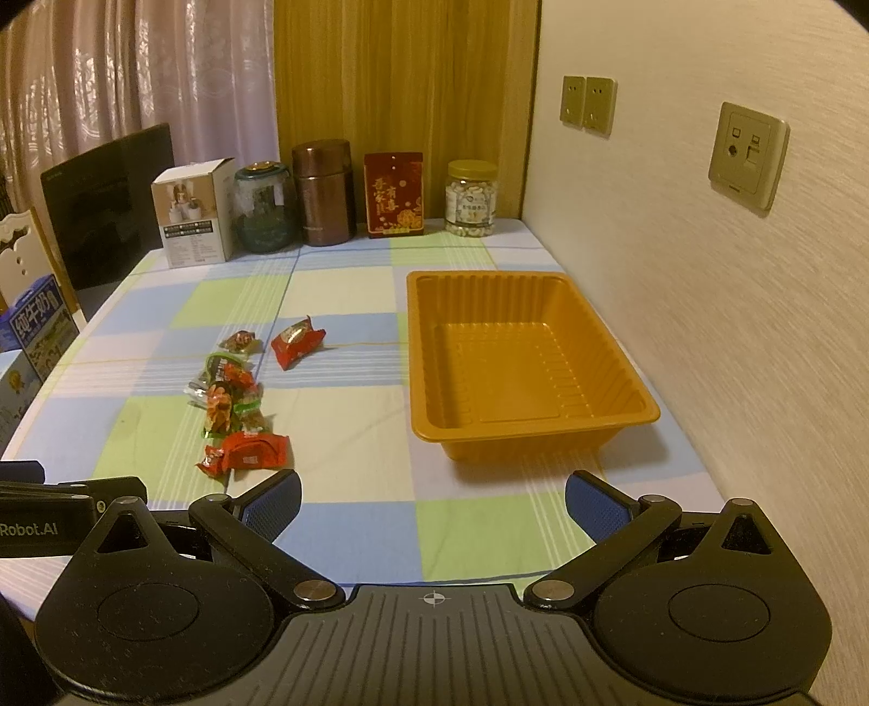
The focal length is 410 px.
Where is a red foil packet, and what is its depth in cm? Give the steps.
Position in the image: (297, 339)
Opposite edges: (287, 327), (307, 354)
Size in pixels = sqrt((307 - 287)^2 + (354 - 327)^2) = 34 px
Real size: about 4.0 cm
Depth = focal length * real size / size in pixels = 410 * 4.0 / 34 = 48.2 cm
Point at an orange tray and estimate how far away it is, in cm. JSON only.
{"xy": [517, 369], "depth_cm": 46.2}
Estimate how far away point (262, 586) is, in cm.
5.9
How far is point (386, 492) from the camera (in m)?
0.338
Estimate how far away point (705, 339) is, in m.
0.346
